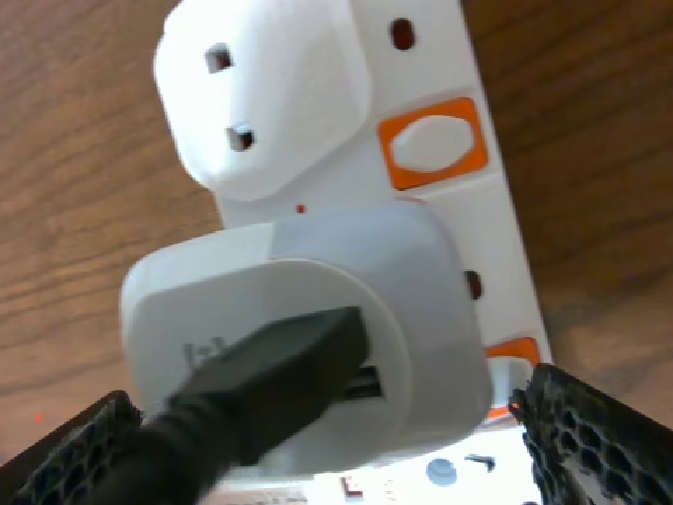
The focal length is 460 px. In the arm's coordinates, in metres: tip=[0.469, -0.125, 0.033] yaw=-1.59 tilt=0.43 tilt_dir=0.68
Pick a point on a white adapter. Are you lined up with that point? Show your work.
White adapter: pixel (258, 274)
Spot straight below the gripper: (314, 417)
Gap right in the image ≈ -0.005 m
Gap up in the image ≈ 0.033 m
Image right, in the arm's axes = (cos(yaw), sin(yaw)) = (cos(-1.59), sin(-1.59)) = (-0.019, -1.000)
Image up, in the arm's axes = (-sin(yaw), cos(yaw)) = (1.000, -0.019)
Move = gap right × image right + gap up × image up = -0.005 × (-0.019, -1.000) + 0.033 × (1.000, -0.019) = (0.033, 0.004) m
Target = tip + move = (0.469, -0.125) + (0.033, 0.004) = (0.502, -0.121) m
Distance to move = √(0.033² + 0.004²) = 0.033 m
Lined up (within 0.02 m)? 0.033 ≥ 0.02, so no
